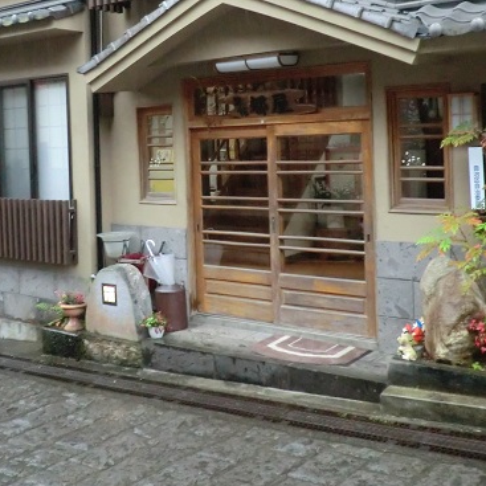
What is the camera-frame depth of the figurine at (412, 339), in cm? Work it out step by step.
Edges: (414, 320), (413, 361)
Actual size across the view: about 27.8 cm
Size in the image = sqrt((414 - 413)^2 + (361 - 320)^2) = 41 px
Focal length: about 710 px
Depth = focal length * actual size / size in the image = 710 * 27.8 / 41 = 481.4 cm
